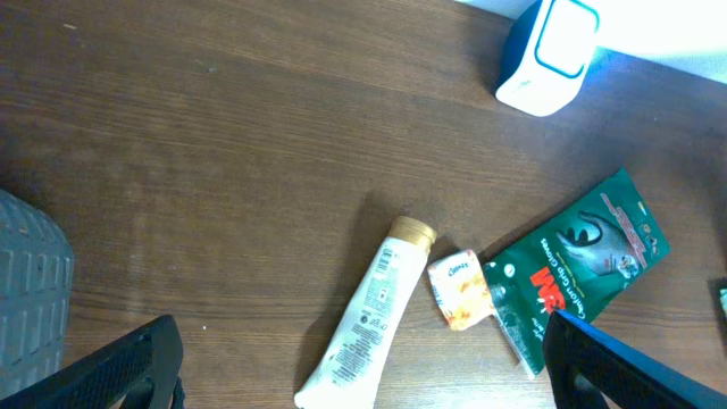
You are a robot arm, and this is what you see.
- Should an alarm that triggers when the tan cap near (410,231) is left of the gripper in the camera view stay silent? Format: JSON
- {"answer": "yes"}
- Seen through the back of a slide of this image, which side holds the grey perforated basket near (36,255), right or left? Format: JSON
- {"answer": "right"}
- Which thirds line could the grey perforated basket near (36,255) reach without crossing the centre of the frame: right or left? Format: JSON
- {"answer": "left"}
